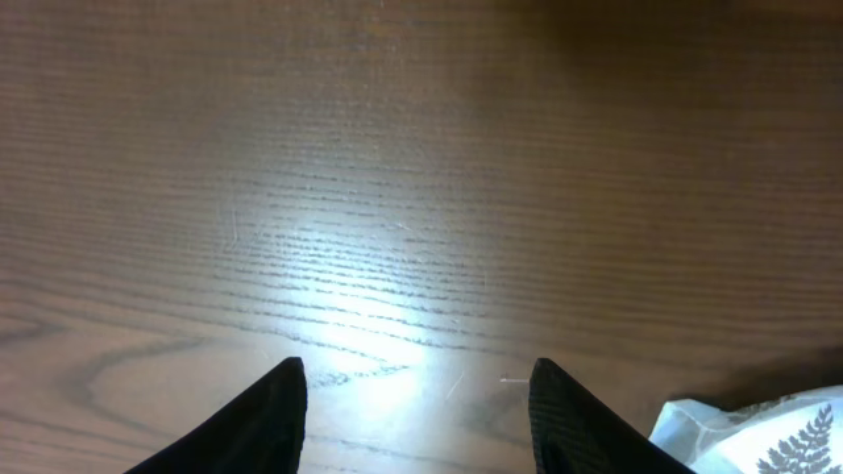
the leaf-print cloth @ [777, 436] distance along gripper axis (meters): 0.076
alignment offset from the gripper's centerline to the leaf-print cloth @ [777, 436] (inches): right 6.9; down 4.1
